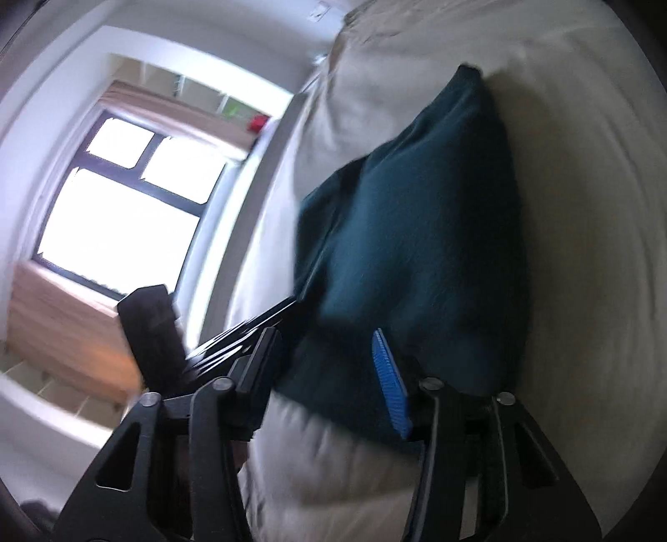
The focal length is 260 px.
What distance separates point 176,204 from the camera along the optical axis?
2.203m

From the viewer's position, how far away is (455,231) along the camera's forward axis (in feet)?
0.536

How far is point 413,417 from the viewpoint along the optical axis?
0.226 ft

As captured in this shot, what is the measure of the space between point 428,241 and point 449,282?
0.036 m

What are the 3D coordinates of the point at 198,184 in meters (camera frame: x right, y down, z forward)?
(-1.337, -0.871, 2.300)

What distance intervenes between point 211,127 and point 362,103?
2291mm

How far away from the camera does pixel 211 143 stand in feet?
6.932

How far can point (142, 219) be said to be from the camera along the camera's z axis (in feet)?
6.720

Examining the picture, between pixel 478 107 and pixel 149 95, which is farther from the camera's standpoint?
pixel 149 95

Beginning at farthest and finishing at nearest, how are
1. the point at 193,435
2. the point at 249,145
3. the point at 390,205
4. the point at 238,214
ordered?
1. the point at 249,145
2. the point at 238,214
3. the point at 390,205
4. the point at 193,435

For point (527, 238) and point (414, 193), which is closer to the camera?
point (527, 238)

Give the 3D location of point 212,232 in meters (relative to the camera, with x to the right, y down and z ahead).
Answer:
(-1.087, -0.340, 2.232)

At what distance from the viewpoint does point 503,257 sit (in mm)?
142

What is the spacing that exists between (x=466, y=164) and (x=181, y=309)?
2.425 metres

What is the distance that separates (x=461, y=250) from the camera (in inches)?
6.22

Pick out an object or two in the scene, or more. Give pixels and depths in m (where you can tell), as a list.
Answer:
- teal garment [417, 229]: 0.190 m
- window [124, 200]

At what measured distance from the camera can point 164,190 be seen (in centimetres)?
212.1

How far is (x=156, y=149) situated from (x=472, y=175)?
2.901 meters
